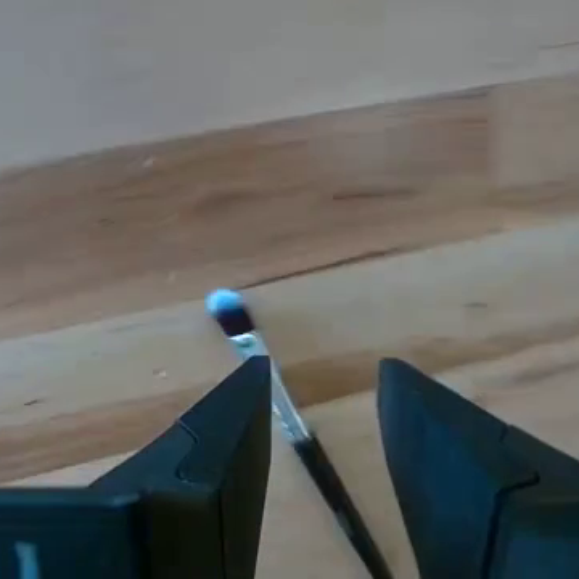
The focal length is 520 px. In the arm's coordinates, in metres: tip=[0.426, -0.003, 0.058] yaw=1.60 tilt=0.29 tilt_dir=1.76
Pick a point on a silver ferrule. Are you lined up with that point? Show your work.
Silver ferrule: pixel (246, 343)
Spot straight below the gripper: (275, 314)
Offset right in the picture ≈ -0.009 m
Offset up in the picture ≈ -0.008 m
Picture right, in the arm's axes = (cos(yaw), sin(yaw)) = (cos(1.60), sin(1.60)) = (-0.029, 1.000)
Picture up, in the arm's axes = (-sin(yaw), cos(yaw)) = (-1.000, -0.029)
Move = offset right × picture right + offset up × picture up = -0.009 × (-0.029, 1.000) + (-0.008) × (-1.000, -0.029) = (0.008, -0.009) m
Target = tip + move = (0.426, -0.003) + (0.008, -0.009) = (0.434, -0.012) m
Distance to move = √(0.008² + (-0.009)²) = 0.012 m
Lined up (within 0.02 m)? 0.012 < 0.02, so yes
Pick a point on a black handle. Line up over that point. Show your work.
Black handle: pixel (307, 447)
Spot straight below the gripper: (275, 314)
Offset right in the picture ≈ 0.011 m
Offset up in the picture ≈ -0.047 m
Picture right, in the arm's axes = (cos(yaw), sin(yaw)) = (cos(1.60), sin(1.60)) = (-0.029, 1.000)
Picture up, in the arm's axes = (-sin(yaw), cos(yaw)) = (-1.000, -0.029)
Move = offset right × picture right + offset up × picture up = 0.011 × (-0.029, 1.000) + (-0.047) × (-1.000, -0.029) = (0.047, 0.012) m
Target = tip + move = (0.426, -0.003) + (0.047, 0.012) = (0.473, 0.009) m
Distance to move = √(0.047² + 0.012²) = 0.049 m
Lined up before the move (within 0.02 m)? 0.049 ≥ 0.02, so no
